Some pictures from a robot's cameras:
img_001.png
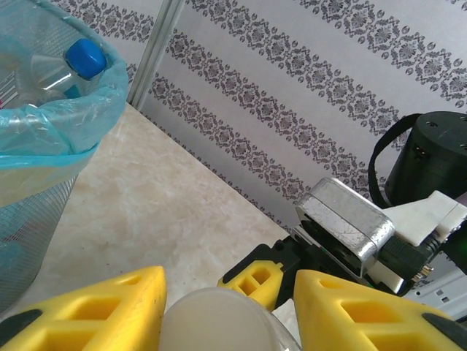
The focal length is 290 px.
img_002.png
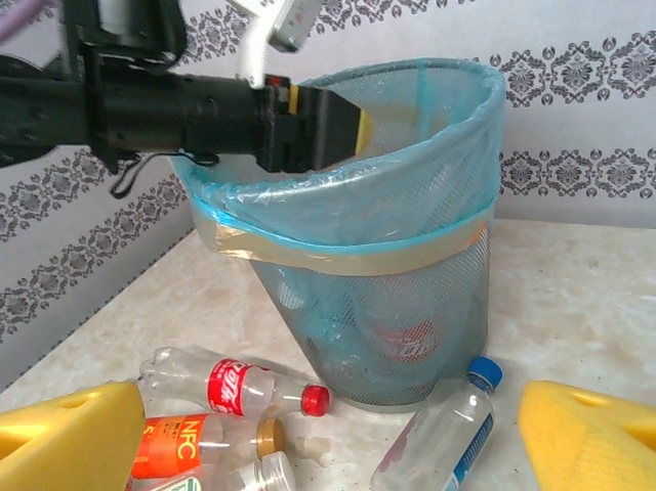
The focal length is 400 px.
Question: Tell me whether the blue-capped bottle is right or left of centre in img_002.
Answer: Right.

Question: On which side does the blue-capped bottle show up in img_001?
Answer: Left.

